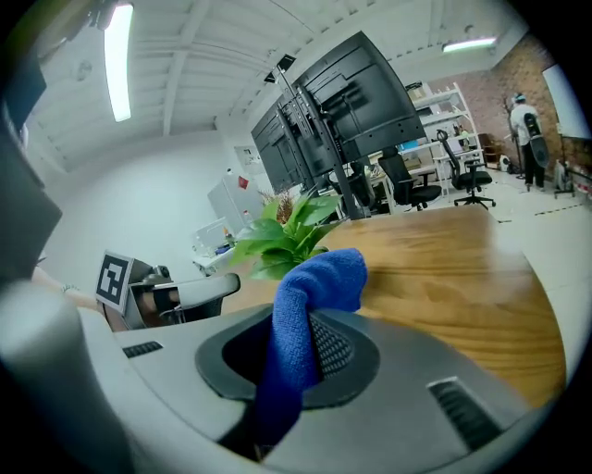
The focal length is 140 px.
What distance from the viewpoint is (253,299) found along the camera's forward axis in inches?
13.16

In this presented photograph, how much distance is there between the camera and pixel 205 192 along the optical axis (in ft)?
5.788

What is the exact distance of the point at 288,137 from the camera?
753 millimetres

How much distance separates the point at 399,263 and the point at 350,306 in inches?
7.82

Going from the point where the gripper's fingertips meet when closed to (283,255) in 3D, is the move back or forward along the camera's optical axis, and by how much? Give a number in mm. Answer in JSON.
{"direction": "forward", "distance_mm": 96}

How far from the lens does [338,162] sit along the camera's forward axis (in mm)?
645

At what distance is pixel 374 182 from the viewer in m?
1.734

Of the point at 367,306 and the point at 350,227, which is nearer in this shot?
the point at 367,306

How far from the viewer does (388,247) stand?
0.297m

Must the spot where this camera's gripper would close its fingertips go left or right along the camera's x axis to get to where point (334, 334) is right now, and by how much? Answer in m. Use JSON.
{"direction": "right", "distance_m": 0.029}

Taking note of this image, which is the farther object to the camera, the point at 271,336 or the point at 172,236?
the point at 172,236

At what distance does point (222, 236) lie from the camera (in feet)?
3.664

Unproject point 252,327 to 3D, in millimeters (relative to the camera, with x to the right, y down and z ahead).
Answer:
(-23, 52, 70)

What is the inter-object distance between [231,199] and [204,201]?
0.554 metres

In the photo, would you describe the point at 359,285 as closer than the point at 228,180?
Yes

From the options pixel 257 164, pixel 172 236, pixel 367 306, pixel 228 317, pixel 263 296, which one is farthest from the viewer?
pixel 257 164

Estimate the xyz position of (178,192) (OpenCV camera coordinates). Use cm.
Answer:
(-155.1, -59.6, 153.7)

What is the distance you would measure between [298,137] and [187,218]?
1.709 m

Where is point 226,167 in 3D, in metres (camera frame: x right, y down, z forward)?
(-1.061, -1.088, 1.952)

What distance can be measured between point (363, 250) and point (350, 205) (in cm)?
44.2

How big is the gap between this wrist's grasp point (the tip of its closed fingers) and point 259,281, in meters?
0.333

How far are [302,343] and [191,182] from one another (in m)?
2.280

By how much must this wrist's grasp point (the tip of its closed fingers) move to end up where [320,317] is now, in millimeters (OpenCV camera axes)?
(24, -1, -26)

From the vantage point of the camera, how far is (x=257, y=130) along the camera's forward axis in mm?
1056

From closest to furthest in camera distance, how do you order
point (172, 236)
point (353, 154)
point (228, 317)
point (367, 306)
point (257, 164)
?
point (228, 317), point (367, 306), point (353, 154), point (172, 236), point (257, 164)

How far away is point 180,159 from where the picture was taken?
154.6cm

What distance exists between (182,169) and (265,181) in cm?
133.8
